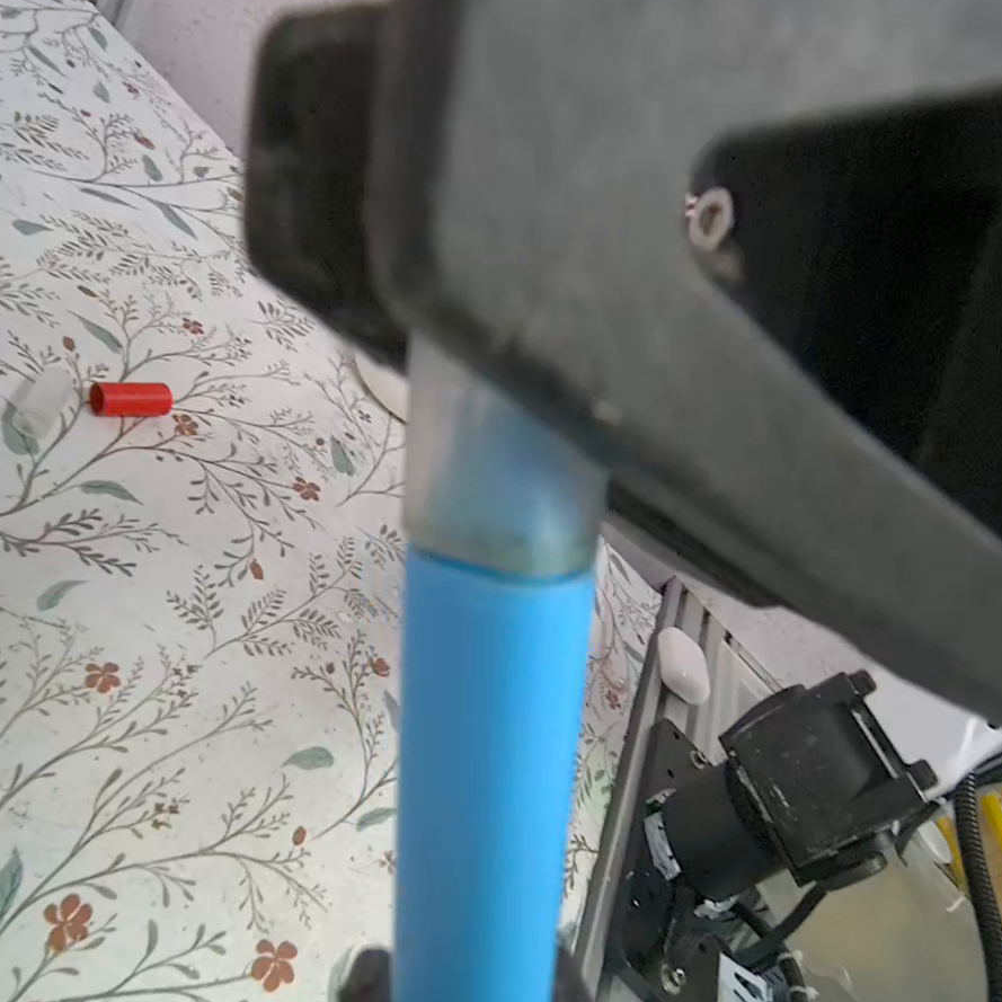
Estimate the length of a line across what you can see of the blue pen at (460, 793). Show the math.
True size ≈ 1.4 cm
Opposite edges: (398, 791), (573, 797)
Apparent size = √((573 - 398)² + (797 - 791)²) = 175 px
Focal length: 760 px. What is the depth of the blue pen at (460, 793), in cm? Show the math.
Distance from the camera = focal length × true size / apparent size = 760 × 1.4 / 175 = 6.1 cm
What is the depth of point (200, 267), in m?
0.52
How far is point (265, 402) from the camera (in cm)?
48.0
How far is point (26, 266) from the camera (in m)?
0.42
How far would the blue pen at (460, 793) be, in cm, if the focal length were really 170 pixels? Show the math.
Distance from the camera = focal length × true size / apparent size = 170 × 1.4 / 175 = 1.4 cm
